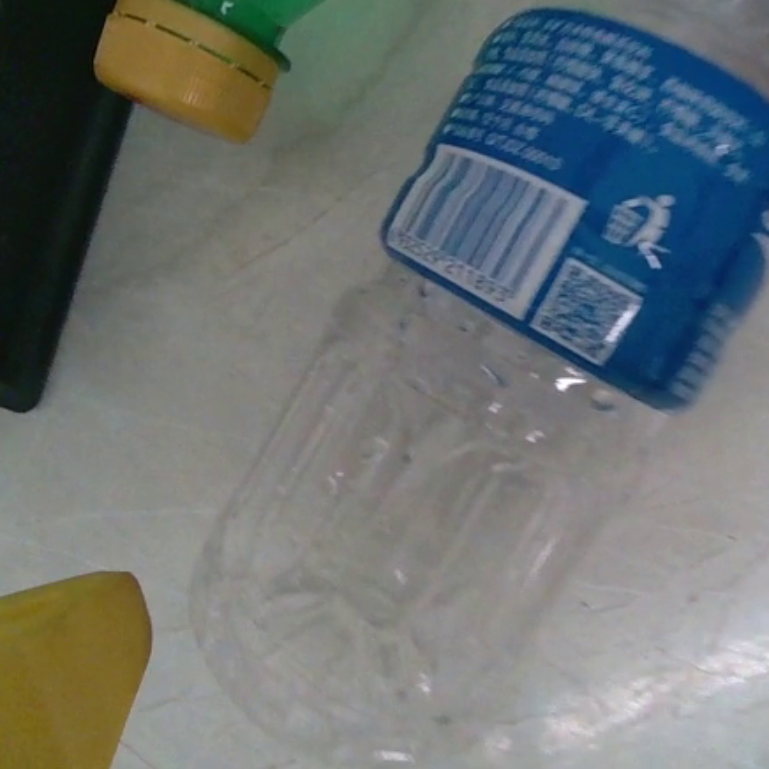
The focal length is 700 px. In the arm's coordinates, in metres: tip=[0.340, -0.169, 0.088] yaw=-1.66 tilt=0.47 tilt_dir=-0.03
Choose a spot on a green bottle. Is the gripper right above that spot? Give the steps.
Green bottle: pixel (194, 29)
Spot straight below the gripper: (503, 503)
Gap right in the image ≈ -0.050 m
Gap up in the image ≈ 0.091 m
Image right, in the arm's axes = (cos(yaw), sin(yaw)) = (cos(-1.66), sin(-1.66)) = (-0.089, -0.996)
Image up, in the arm's axes = (-sin(yaw), cos(yaw)) = (0.996, -0.089)
Move = gap right · image right + gap up · image up = -0.050 · (-0.089, -0.996) + 0.091 · (0.996, -0.089) = (0.095, 0.042) m
Target = tip + move = (0.340, -0.169) + (0.095, 0.042) = (0.435, -0.127) m
Distance to move = √(0.095² + 0.042²) = 0.104 m
Lined up (within 0.02 m)? 0.104 ≥ 0.02, so no
